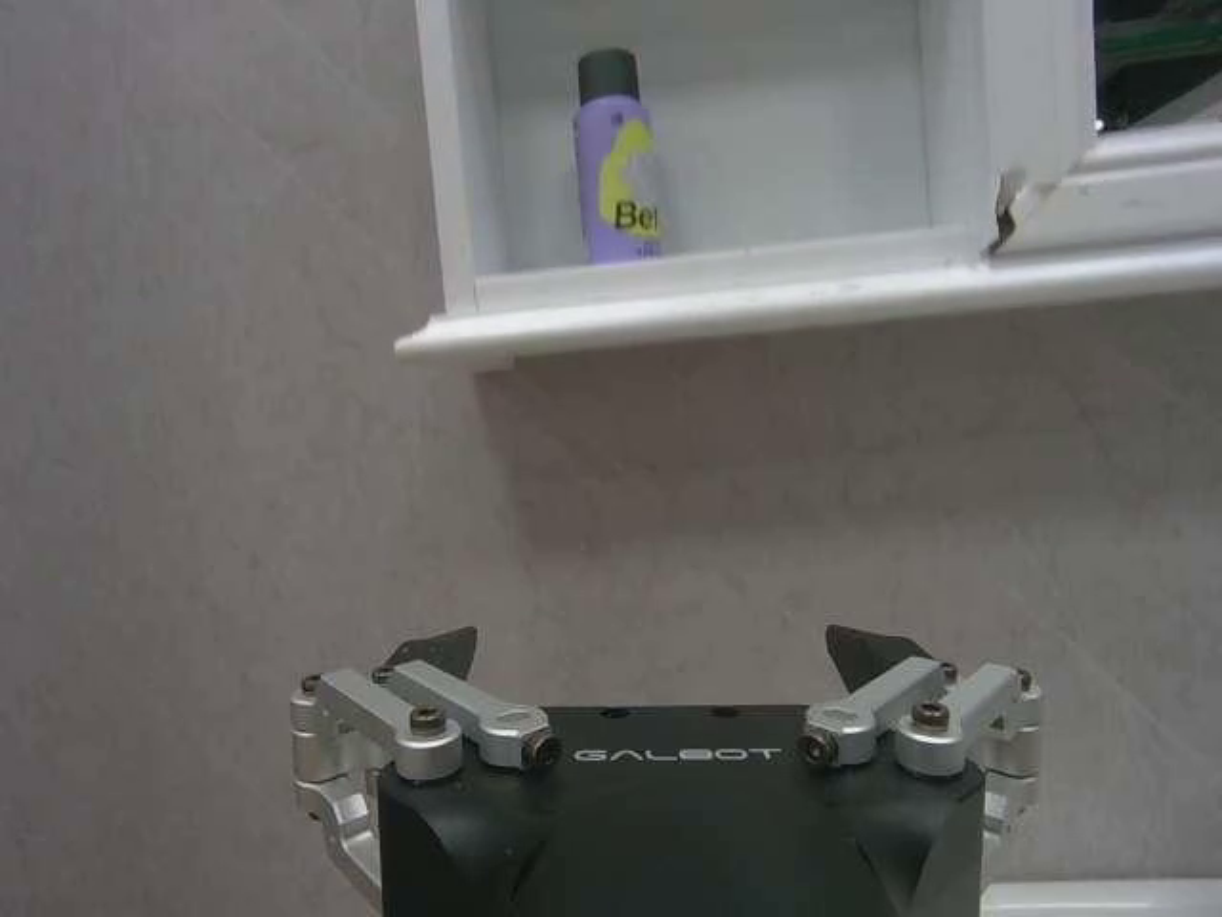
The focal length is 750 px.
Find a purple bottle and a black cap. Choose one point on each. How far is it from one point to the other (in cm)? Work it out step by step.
Purple bottle: pixel (617, 161), depth ≈ 40.6 cm
Black cap: pixel (604, 71), depth ≈ 40.8 cm
Difference in the image plane ≈ 5.1 cm
Depth difference = 40.8 - 40.6 = 0.2 cm
Total distance = √(difference in the image plane² + depth difference²) = √(5.1² + 0.2²) = 5.1 cm
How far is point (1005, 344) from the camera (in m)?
0.461
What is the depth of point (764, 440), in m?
0.482
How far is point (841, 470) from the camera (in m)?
0.478
